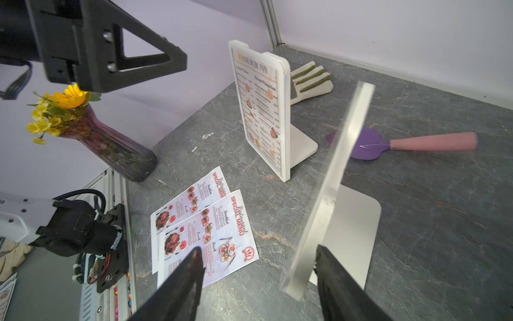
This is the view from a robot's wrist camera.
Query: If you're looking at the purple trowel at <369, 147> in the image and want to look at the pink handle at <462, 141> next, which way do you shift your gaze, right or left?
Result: right
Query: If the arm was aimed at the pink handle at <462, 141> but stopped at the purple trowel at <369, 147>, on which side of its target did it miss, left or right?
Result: left
